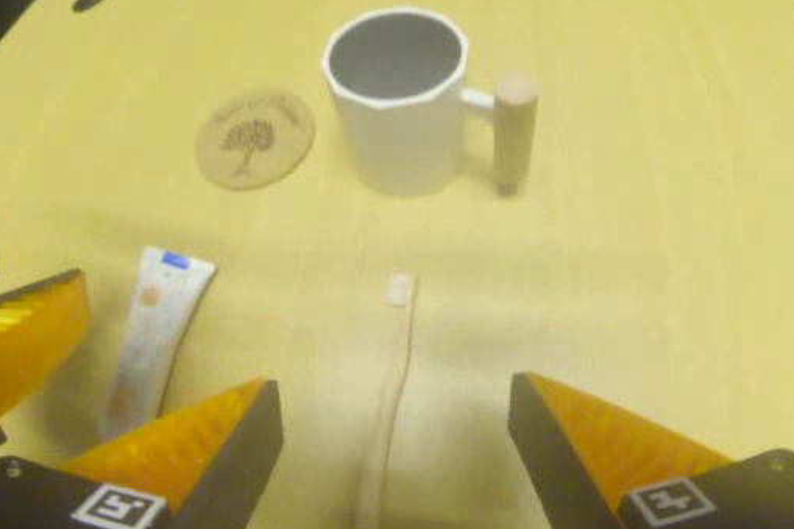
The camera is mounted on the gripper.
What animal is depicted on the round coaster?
None; it depicts a tree.
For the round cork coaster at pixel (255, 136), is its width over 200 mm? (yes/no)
No.
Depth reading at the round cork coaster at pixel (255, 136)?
The camera's distance to the round cork coaster at pixel (255, 136) comes out to 337 mm.
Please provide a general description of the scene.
Several everyday items, including a mug, a round coaster, a toothbrush and a tube, are laid out on a pale yellowish tabletop. Black and orange gripper fingers extend into view from the lower part of the image.
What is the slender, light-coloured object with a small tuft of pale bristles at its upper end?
A toothbrush.
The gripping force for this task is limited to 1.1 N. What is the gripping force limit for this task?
The gripping force limit for this task is 1.1 N.
